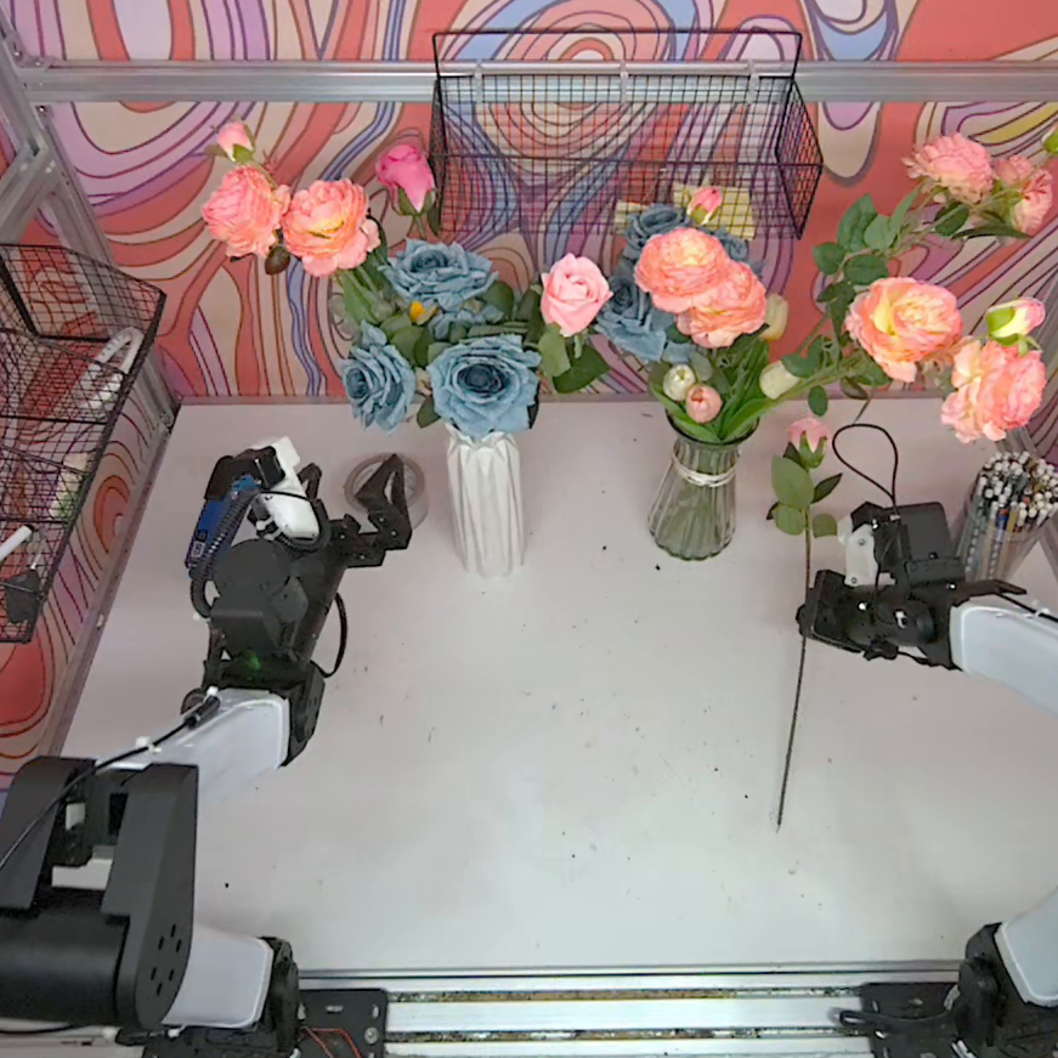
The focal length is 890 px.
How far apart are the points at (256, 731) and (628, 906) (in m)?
0.407
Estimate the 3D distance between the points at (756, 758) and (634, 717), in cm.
12.9
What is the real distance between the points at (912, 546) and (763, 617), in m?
0.284
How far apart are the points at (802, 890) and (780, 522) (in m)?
0.383
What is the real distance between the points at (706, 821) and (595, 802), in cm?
10.9
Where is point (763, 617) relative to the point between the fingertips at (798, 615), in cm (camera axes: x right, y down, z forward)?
-2.6, 1.0, 5.2
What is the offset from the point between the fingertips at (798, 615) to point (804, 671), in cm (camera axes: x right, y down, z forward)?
-0.3, 5.3, -3.5
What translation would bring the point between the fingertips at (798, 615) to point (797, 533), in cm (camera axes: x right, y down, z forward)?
1.0, -8.6, 4.2
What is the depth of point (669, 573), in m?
1.055
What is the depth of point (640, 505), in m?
1.119
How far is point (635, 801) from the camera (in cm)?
88.3
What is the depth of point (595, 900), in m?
0.839
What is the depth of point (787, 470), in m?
1.029
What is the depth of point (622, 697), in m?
0.951
